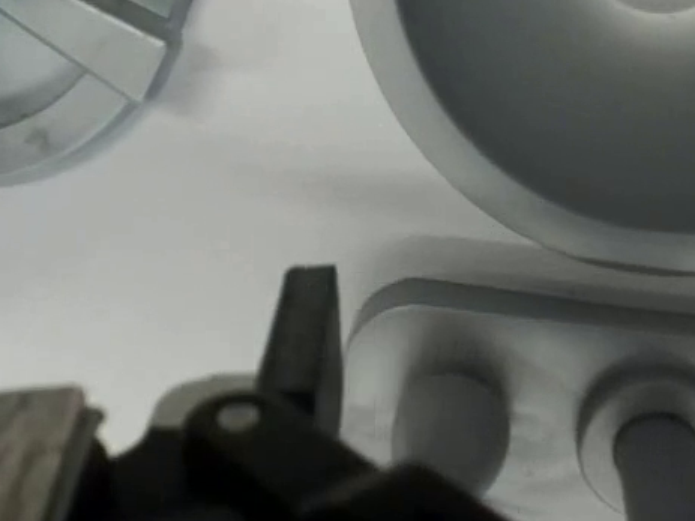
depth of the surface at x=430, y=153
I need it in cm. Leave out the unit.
28.7
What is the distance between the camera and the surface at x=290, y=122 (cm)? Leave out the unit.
30.0
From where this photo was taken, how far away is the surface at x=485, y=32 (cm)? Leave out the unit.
28.5
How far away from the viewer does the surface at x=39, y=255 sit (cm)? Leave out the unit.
32.5
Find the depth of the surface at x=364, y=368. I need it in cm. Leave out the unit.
30.3
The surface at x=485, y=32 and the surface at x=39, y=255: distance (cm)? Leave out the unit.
14.2
